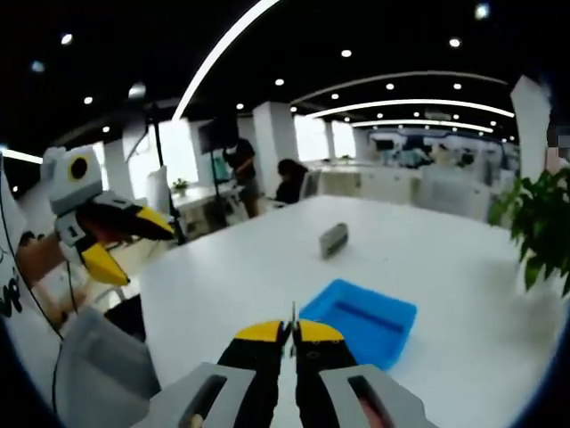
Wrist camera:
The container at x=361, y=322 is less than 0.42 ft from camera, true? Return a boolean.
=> False
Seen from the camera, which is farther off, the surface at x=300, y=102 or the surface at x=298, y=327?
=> The surface at x=300, y=102
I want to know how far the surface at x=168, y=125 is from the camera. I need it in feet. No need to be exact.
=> 10 ft
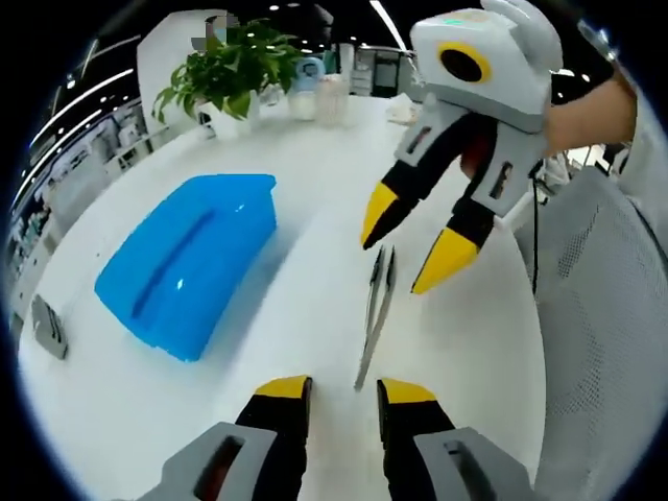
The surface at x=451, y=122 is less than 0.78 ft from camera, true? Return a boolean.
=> True
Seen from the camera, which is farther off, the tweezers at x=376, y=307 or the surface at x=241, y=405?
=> The tweezers at x=376, y=307
